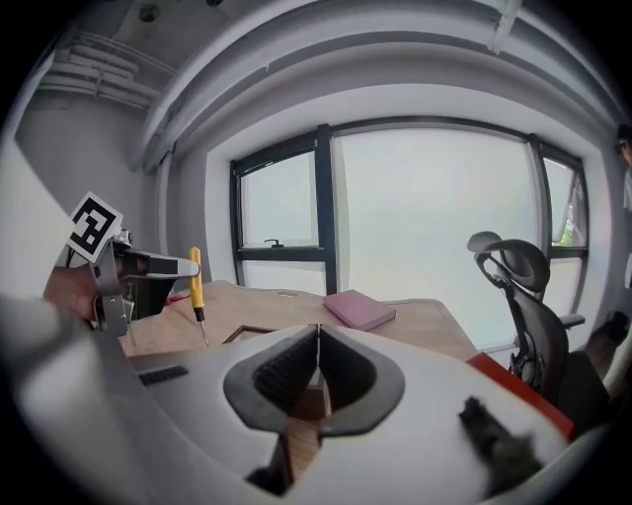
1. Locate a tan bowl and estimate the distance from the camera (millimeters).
I can't spot any tan bowl.
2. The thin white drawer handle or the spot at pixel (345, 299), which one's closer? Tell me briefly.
I don't see the thin white drawer handle anywhere in the frame.
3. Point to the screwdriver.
(196, 281)
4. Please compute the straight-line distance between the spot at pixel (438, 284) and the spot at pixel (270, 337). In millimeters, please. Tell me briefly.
1123 mm
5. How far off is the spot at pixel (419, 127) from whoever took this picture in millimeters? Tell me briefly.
722 mm or so.
